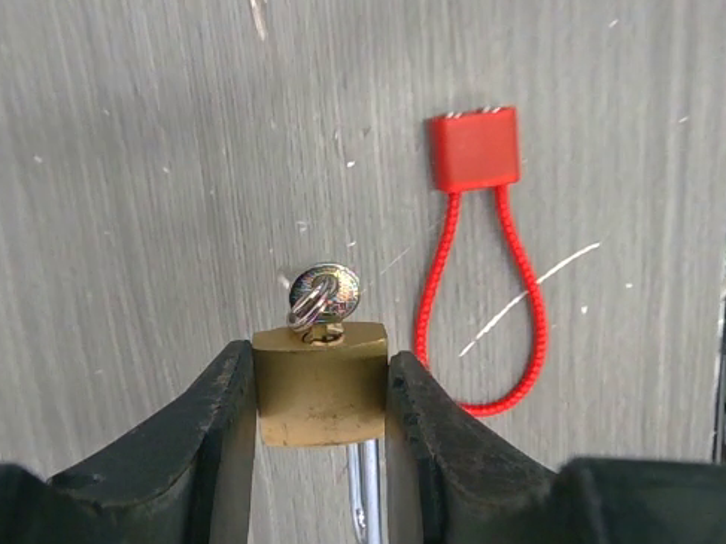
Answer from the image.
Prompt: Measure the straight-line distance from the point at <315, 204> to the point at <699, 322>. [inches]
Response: ~7.5 inches.

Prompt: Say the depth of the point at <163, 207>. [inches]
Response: ~10.7 inches.

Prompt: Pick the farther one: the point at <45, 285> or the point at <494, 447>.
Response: The point at <45, 285>.

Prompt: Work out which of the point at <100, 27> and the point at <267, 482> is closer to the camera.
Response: The point at <100, 27>.

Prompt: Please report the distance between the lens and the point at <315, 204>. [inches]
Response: ~11.0 inches.

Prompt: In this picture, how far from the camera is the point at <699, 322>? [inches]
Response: ~12.3 inches.

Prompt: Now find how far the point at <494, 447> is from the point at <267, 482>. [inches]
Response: ~9.4 inches.

